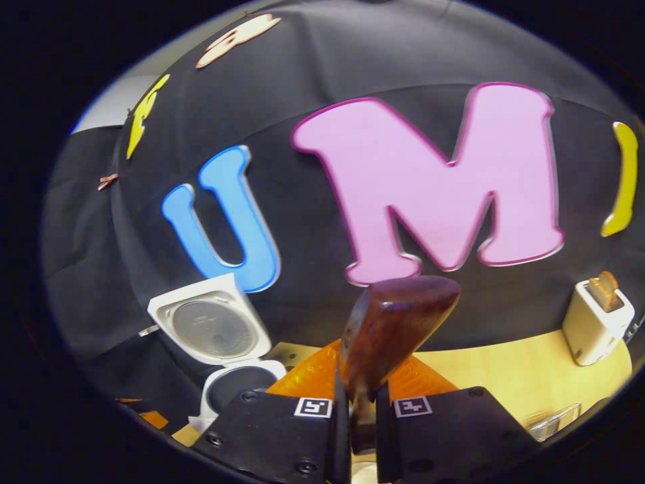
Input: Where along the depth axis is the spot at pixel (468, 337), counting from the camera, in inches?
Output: About 13.7 inches
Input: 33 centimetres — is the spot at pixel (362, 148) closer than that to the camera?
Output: Yes
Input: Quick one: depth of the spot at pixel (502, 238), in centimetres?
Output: About 21.7 centimetres
